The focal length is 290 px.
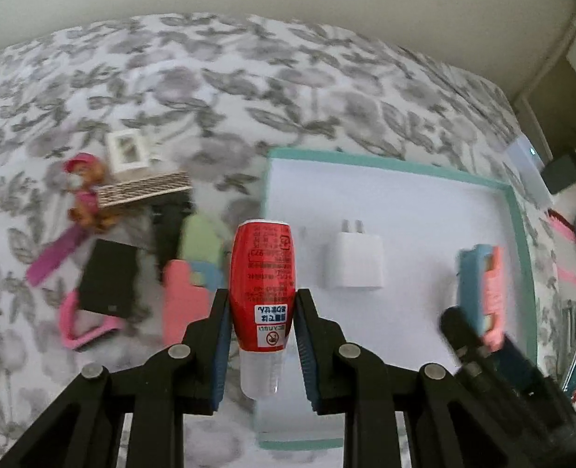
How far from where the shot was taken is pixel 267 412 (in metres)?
0.189

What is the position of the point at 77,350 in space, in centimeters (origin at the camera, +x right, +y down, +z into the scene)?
(-17.4, 10.1, 17.9)

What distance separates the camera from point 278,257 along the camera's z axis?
0.367 feet

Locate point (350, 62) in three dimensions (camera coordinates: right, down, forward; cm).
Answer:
(9.0, -23.3, 33.6)

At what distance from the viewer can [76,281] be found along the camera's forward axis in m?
0.199

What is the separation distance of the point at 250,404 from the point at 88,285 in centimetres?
14.6

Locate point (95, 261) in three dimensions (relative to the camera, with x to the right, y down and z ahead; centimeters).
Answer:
(-13.8, 2.2, 17.3)

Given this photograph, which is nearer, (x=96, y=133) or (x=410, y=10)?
(x=96, y=133)

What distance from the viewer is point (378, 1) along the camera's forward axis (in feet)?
1.114

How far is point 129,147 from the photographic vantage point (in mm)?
224

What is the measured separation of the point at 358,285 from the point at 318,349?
12.4 centimetres

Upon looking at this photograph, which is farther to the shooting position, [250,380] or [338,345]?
[250,380]

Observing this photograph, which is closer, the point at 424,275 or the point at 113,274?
the point at 113,274

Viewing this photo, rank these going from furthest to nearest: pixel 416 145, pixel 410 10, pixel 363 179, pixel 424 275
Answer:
pixel 410 10, pixel 416 145, pixel 363 179, pixel 424 275

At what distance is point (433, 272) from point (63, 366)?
0.345 metres

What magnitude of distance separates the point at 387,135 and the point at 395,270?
15.4 cm

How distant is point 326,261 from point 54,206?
10.62 inches

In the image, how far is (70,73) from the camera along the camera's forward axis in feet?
0.925

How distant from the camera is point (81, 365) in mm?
176

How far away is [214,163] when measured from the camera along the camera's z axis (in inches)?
10.04

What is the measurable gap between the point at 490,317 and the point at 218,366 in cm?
15.4

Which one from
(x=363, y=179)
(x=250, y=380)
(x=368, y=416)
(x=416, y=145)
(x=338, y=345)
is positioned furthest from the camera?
(x=416, y=145)

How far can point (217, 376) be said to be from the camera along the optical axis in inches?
2.98
